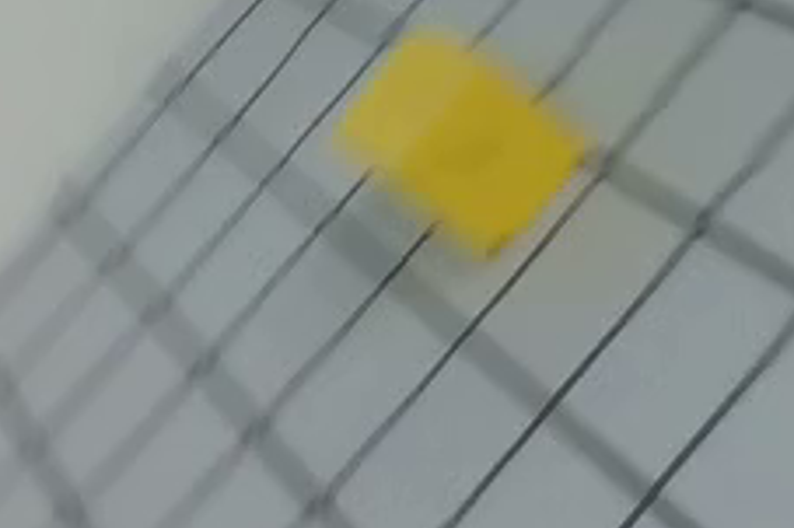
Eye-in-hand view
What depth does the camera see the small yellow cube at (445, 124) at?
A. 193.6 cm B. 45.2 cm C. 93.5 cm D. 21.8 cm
B
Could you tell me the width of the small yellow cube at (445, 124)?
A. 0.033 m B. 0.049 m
B
